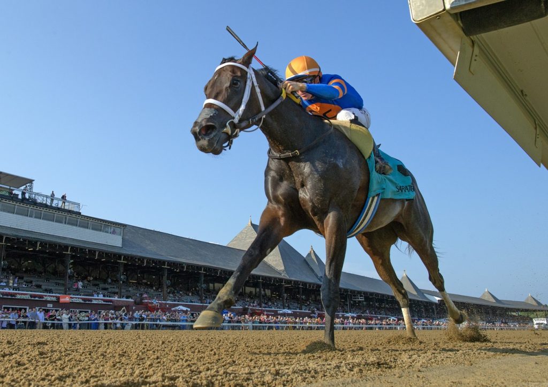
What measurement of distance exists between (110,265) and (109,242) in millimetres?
1536

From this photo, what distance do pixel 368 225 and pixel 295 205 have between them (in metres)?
1.28

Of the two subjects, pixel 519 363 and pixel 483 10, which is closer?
pixel 483 10

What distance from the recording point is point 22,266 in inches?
941

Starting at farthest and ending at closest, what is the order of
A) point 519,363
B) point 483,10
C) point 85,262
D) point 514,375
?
point 85,262 > point 519,363 > point 514,375 > point 483,10

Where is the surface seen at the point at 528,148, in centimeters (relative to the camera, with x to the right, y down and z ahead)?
(176, -31, 299)

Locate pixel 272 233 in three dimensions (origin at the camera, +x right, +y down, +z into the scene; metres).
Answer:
(-0.02, 0.40, 4.29)

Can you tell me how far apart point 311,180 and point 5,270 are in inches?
945

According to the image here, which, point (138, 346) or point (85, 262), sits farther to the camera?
point (85, 262)

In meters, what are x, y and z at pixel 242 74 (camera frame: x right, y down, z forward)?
(-0.29, -1.08, 3.91)

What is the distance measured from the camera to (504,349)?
15.2ft

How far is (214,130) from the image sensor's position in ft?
11.4

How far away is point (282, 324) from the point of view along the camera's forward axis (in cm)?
2162

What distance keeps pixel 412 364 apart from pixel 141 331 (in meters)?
8.31

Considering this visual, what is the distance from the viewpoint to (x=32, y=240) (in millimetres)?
21750

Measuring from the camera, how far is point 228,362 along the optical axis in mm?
2912

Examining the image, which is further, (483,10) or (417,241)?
(417,241)

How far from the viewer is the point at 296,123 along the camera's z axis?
4.24 metres

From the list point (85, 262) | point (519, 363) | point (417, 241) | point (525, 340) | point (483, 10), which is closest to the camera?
point (483, 10)

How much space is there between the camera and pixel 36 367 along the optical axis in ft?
8.45

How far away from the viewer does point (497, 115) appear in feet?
8.09

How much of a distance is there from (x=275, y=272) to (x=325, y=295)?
35012 mm

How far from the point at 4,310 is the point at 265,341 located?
1741 centimetres
